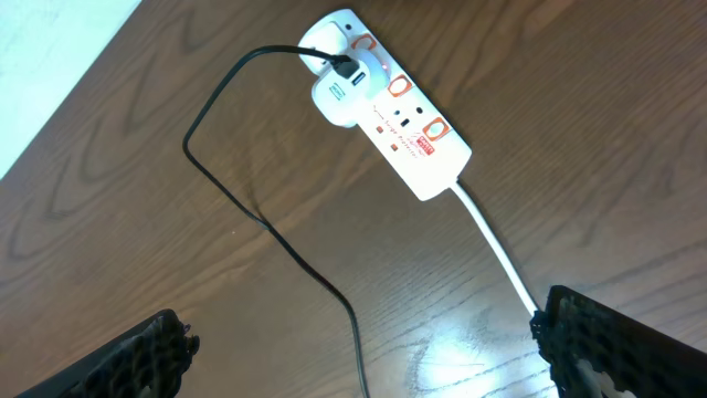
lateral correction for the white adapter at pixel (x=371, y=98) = Right
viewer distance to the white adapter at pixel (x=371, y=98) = 0.32 m
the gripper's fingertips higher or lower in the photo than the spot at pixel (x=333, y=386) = Higher
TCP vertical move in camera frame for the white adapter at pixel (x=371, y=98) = Up
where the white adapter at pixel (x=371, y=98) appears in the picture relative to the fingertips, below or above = Above
